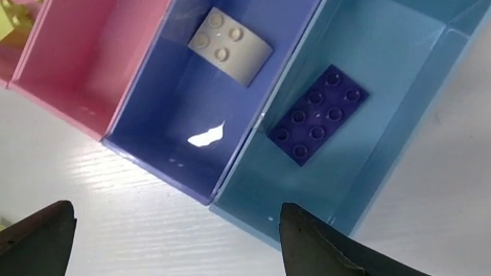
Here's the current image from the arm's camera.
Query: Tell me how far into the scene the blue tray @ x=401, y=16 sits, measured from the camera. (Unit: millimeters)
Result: 264 millimeters
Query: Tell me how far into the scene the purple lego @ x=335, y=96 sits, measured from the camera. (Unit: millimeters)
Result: 271 millimeters
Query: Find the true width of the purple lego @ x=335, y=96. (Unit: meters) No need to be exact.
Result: 0.03 meters
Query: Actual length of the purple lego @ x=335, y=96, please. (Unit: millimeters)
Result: 64 millimeters
